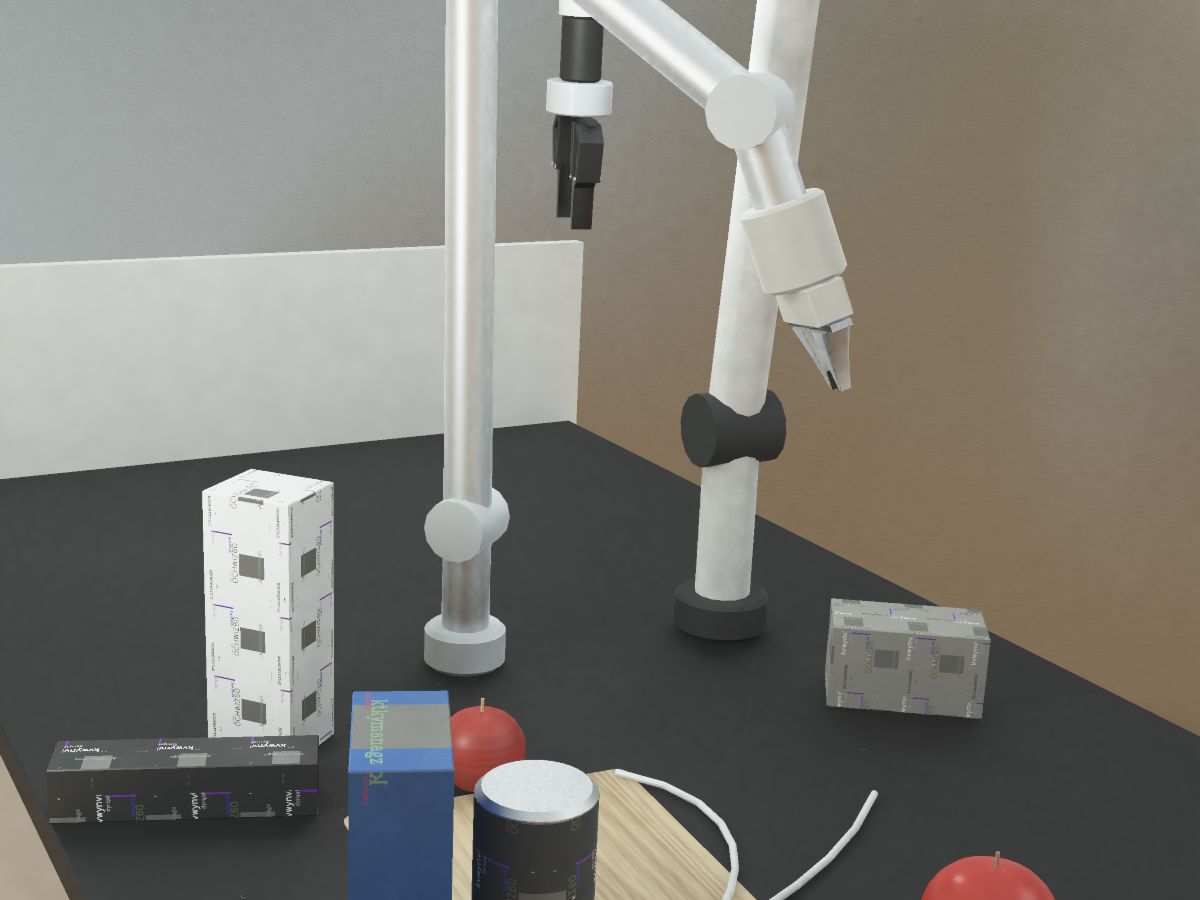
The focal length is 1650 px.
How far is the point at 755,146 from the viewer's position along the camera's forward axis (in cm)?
119.5

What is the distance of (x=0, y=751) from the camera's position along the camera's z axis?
1.279 m

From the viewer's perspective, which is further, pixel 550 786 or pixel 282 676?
pixel 282 676

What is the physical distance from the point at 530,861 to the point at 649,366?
10.075 ft

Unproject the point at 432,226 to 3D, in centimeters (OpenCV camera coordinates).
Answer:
(-43.6, -58.2, 430.5)

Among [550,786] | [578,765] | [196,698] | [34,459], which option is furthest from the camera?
[34,459]

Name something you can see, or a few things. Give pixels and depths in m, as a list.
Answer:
- box (183, 778): 1.134 m

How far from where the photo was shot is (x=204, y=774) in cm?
113.5

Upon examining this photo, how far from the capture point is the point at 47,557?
1633 millimetres

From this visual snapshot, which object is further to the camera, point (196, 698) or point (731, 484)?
point (731, 484)

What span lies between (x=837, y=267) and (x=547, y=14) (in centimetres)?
290.9

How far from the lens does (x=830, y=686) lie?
1.364 meters

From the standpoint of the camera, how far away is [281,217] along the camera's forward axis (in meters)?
4.629

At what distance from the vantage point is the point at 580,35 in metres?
1.671

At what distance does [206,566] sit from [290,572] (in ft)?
0.228

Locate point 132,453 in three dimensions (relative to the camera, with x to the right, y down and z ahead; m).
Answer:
(-0.549, 0.004, 1.941)

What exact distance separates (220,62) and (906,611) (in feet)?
12.226

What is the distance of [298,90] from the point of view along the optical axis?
176.91 inches
